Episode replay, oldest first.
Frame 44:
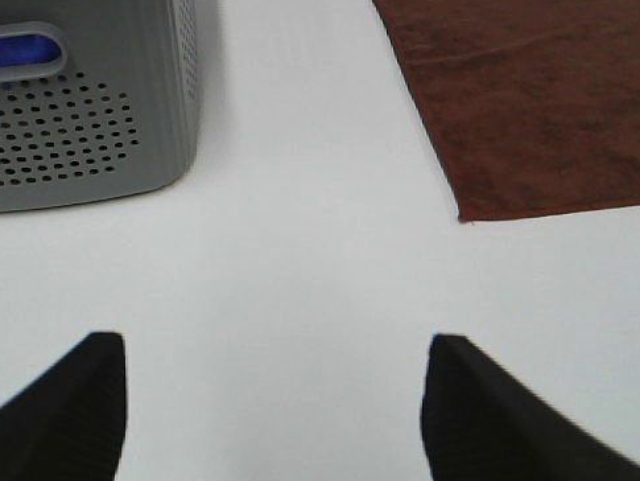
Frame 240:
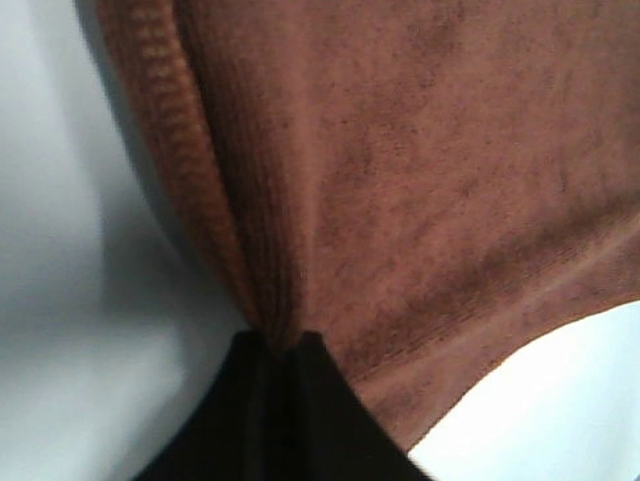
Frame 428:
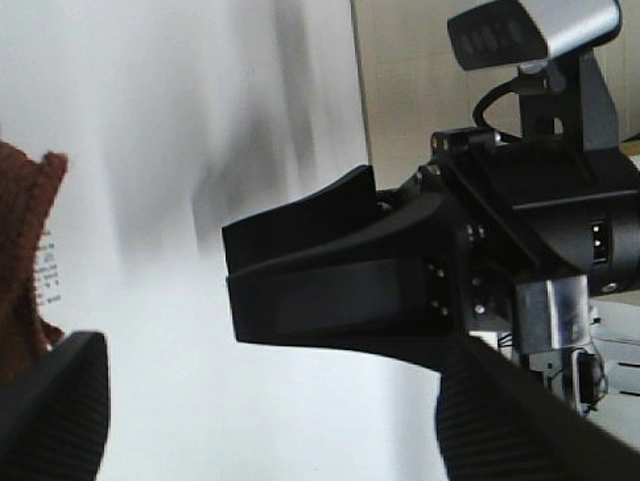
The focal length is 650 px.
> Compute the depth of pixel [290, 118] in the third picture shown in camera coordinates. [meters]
Approximately 0.354 m
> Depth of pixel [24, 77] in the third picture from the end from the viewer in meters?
Approximately 0.351 m
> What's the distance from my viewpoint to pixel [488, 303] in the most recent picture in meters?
Approximately 0.208 m
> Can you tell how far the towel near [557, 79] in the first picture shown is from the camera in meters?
Approximately 0.565 m
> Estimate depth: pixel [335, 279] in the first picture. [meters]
Approximately 0.432 m
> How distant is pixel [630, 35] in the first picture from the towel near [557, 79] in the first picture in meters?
Approximately 0.102 m
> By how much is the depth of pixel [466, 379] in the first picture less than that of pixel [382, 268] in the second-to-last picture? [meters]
0.067 m
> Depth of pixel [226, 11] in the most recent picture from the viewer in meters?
Approximately 0.305 m
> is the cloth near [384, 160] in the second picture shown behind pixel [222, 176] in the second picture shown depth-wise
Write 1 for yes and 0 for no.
1
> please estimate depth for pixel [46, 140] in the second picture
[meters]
Approximately 0.102 m
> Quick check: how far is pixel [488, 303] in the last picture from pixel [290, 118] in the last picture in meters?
Approximately 0.183 m
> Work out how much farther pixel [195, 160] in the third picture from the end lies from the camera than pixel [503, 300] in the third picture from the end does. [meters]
Approximately 0.066 m
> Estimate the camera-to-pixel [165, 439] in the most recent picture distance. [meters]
Approximately 0.279 m
